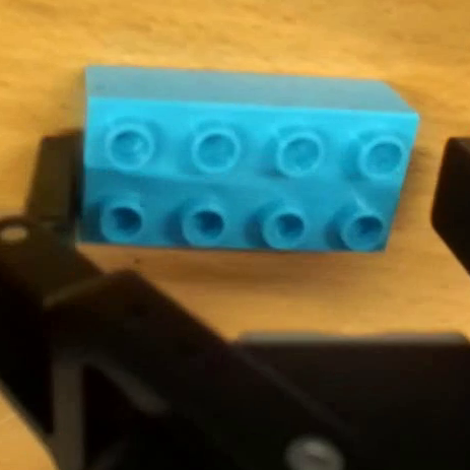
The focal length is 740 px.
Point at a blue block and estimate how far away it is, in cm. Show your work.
Location: (251, 174)
Edges: (83, 154), (406, 169)
Size in pixels = √((406 − 83)² + (169 − 154)²) = 323 px
Real size ≈ 6.7 cm
Depth = focal length × real size / size in pixels = 740 × 6.7 / 323 = 15.3 cm
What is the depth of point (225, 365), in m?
0.080
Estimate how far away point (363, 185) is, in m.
0.158
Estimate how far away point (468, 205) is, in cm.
14.2
